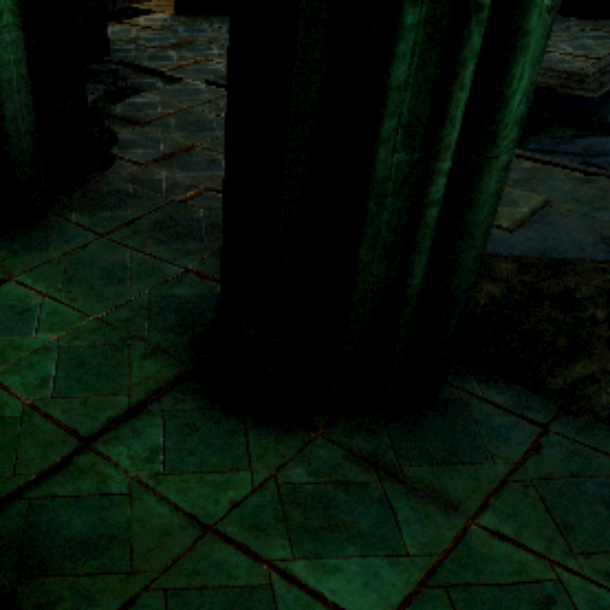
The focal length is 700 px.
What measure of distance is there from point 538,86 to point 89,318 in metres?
7.66

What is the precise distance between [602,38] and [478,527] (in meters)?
10.3

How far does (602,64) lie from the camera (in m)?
10.3

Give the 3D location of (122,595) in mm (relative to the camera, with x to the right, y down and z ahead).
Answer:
(-706, 1130, 2518)

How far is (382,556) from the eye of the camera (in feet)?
9.28

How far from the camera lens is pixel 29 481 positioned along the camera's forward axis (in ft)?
9.70

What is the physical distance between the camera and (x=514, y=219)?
6.18 m

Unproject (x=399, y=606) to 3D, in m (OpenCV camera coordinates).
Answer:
(0.35, 1.15, 2.62)

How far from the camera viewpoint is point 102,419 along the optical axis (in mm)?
3340

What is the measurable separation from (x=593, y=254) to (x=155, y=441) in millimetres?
3847

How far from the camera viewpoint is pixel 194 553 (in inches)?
107

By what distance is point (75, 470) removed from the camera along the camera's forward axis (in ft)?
10.1

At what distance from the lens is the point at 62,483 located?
2986 mm

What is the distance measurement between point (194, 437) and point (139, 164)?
413cm

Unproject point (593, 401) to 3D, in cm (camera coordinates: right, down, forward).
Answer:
(142, 53, 387)

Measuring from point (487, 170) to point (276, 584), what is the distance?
1835 millimetres

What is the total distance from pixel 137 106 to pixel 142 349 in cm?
506

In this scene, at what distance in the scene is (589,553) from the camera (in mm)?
3018
